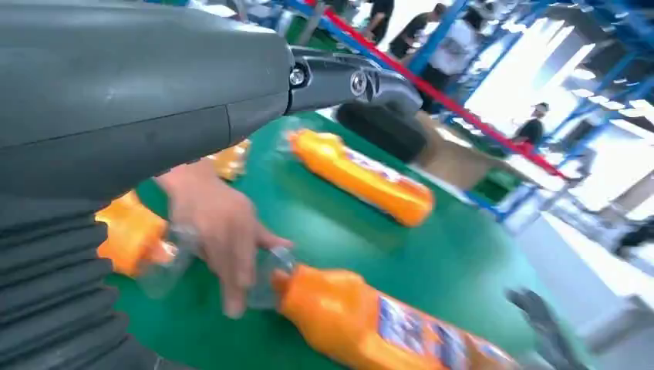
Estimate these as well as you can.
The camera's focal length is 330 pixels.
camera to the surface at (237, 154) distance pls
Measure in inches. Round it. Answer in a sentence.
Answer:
Seen from the camera, the surface at (237, 154) lies at a depth of 18 inches.
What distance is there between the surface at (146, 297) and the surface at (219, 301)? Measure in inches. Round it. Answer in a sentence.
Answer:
The 3D distance between the surface at (146, 297) and the surface at (219, 301) comes to 2 inches.
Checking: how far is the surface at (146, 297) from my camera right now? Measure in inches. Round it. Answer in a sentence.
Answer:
The distance from the camera to the surface at (146, 297) is 10 inches.
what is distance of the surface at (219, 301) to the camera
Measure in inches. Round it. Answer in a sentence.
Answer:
The camera depth at the surface at (219, 301) is 11 inches.
